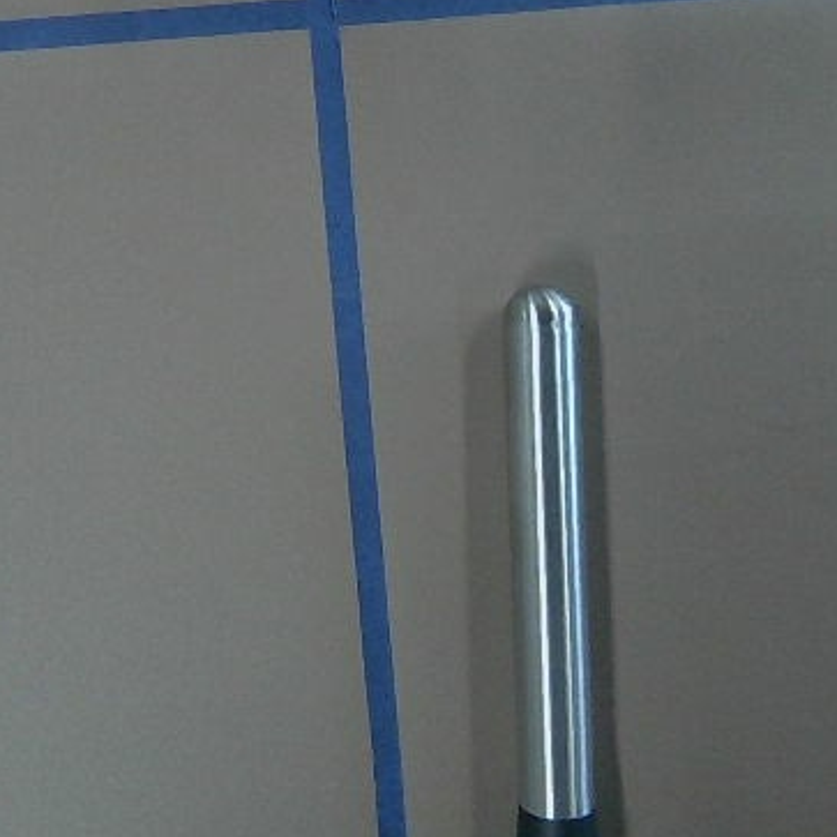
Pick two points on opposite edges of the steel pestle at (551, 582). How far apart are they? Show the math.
Physical size ≈ 2.4 cm
Endpoints: (515, 584), (586, 582)
Size in the image = √((586 − 515)² + (584 − 582)²) = 71 px
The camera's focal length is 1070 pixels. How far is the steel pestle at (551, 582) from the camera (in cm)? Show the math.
Distance = focal length × physical size ÷ size in the image = 1070 × 2.4 ÷ 71 = 36.2 cm
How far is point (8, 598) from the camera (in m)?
0.360
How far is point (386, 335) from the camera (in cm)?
36.0
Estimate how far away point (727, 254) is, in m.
0.365
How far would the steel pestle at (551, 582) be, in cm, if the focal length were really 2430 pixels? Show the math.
Distance = focal length × physical size ÷ size in the image = 2430 × 2.4 ÷ 71 = 82.1 cm
